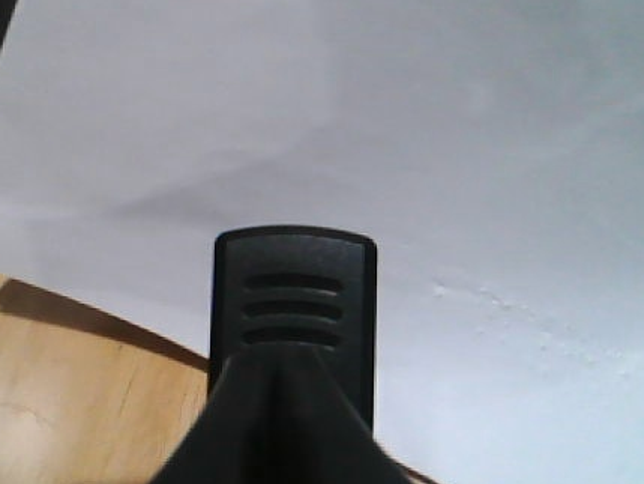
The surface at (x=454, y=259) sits 24.5 centimetres from the camera.
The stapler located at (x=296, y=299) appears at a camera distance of 13.0 centimetres.
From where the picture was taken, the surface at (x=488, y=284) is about 24.2 centimetres away.
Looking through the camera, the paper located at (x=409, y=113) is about 25.8 centimetres away.
